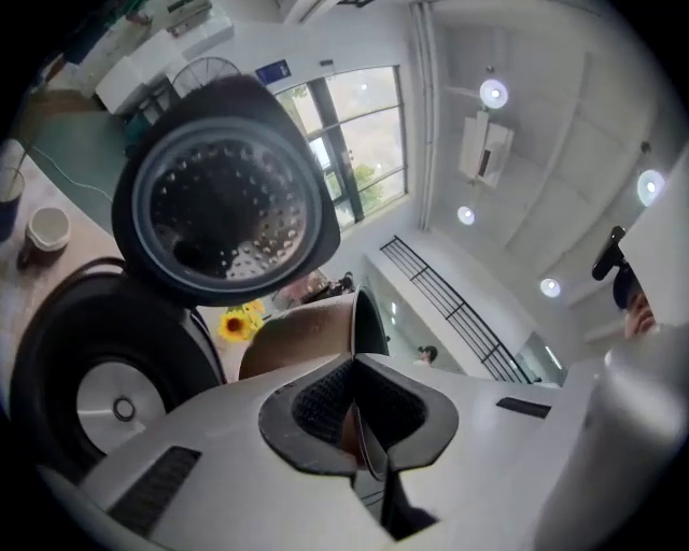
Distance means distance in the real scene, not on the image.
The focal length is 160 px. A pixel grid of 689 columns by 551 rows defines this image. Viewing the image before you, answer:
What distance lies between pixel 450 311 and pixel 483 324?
3.515 feet

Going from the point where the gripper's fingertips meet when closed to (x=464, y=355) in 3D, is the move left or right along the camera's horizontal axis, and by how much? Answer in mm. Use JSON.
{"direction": "right", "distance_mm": 2998}

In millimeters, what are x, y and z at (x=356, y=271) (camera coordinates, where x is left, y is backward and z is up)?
(-246, -5913, 126)

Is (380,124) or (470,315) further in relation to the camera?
(470,315)

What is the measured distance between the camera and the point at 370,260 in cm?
532.9

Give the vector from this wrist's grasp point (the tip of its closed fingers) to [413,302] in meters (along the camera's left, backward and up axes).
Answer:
(-1.822, -4.374, -0.746)

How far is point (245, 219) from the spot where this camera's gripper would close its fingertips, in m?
0.20

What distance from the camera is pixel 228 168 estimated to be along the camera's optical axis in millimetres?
131

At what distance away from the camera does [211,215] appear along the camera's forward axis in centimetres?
15.6

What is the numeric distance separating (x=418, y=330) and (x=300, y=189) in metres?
5.01

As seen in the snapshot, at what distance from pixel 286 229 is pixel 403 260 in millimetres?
5466

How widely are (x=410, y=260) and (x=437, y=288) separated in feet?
4.20

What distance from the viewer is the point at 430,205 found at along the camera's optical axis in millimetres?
4448

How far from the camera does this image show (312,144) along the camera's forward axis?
2.58 metres

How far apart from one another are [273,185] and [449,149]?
5074mm

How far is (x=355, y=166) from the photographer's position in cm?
329.7

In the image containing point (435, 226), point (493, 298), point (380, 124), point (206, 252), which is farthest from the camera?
point (435, 226)

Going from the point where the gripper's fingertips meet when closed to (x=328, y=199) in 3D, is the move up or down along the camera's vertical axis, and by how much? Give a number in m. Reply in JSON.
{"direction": "up", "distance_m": 0.149}

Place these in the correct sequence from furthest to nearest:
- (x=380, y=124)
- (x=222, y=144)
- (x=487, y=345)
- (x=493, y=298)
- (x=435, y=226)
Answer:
(x=435, y=226), (x=493, y=298), (x=487, y=345), (x=380, y=124), (x=222, y=144)

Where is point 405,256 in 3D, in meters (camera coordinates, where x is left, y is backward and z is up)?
(-1.881, -5.395, 0.634)

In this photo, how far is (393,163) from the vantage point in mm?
3616

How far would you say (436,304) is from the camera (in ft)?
14.37

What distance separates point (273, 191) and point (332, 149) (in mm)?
3598

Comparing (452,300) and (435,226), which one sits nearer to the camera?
(452,300)

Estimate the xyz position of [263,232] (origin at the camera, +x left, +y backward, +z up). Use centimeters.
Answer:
(11.7, -20.2, 5.7)

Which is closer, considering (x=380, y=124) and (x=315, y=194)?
(x=315, y=194)

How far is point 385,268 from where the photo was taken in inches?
203.37
